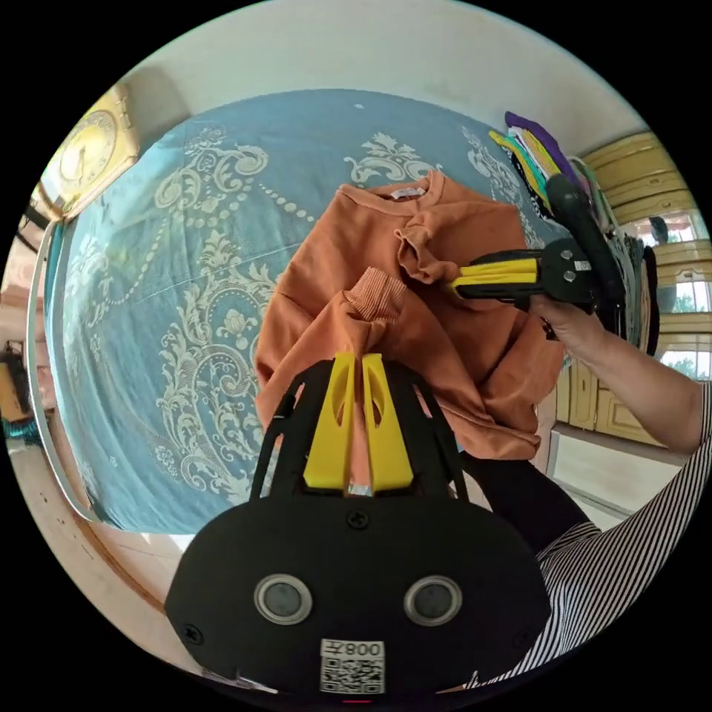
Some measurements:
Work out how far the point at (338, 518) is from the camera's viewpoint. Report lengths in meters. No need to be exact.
0.05 m
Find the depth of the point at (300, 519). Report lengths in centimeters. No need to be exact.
5 cm
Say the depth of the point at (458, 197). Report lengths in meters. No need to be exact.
0.38 m
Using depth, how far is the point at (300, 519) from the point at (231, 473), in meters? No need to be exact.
0.38 m
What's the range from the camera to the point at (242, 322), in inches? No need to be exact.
12 in
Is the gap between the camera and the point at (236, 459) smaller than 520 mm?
yep
